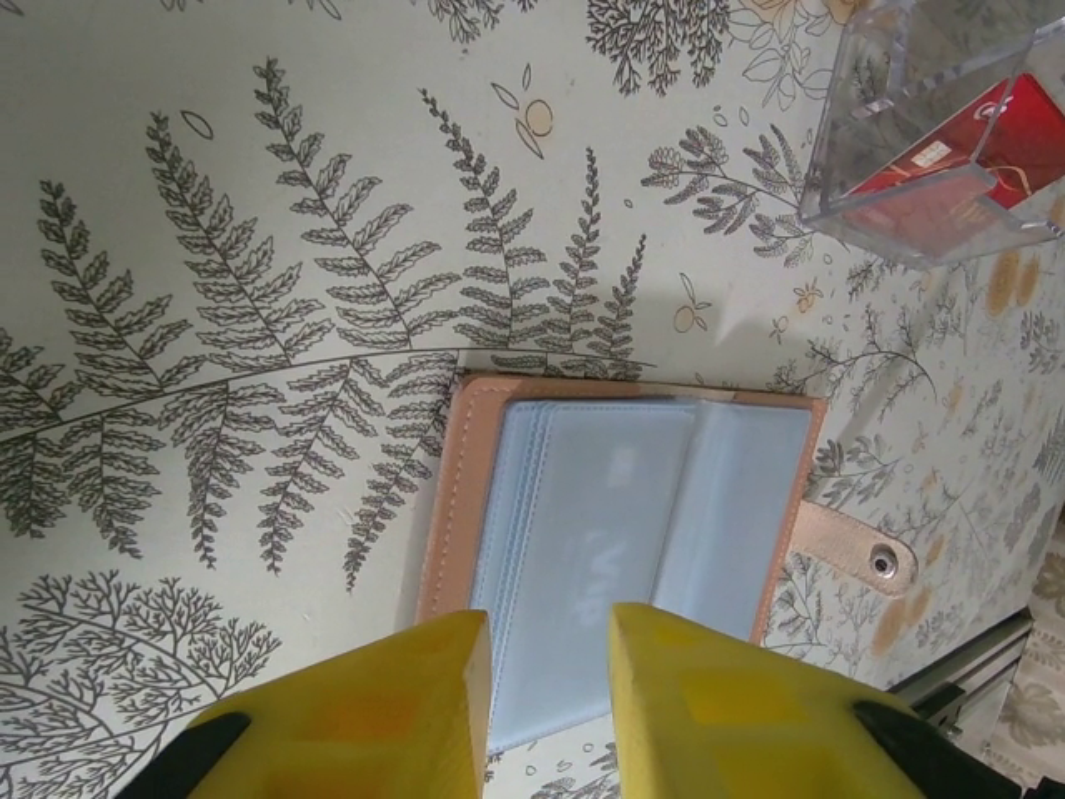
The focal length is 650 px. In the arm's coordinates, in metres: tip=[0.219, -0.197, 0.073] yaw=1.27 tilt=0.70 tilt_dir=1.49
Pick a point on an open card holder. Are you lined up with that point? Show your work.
Open card holder: pixel (664, 501)
Going straight down, the gripper lands at: (368, 497)
Error right in the image ≈ 0.082 m
Error up in the image ≈ -0.023 m
Image right, in the arm's axes = (cos(yaw), sin(yaw)) = (cos(1.27), sin(1.27)) = (0.296, 0.955)
Image up, in the arm's axes = (-sin(yaw), cos(yaw)) = (-0.955, 0.296)
Move = error right · image right + error up · image up = 0.082 · (0.296, 0.955) + (-0.023) · (-0.955, 0.296) = (0.046, 0.072) m
Goal = tip + move = (0.219, -0.197) + (0.046, 0.072) = (0.265, -0.125) m
Length of the move = √(0.046² + 0.072²) = 0.085 m
Lined up (within 0.02 m)? 0.085 ≥ 0.02, so no
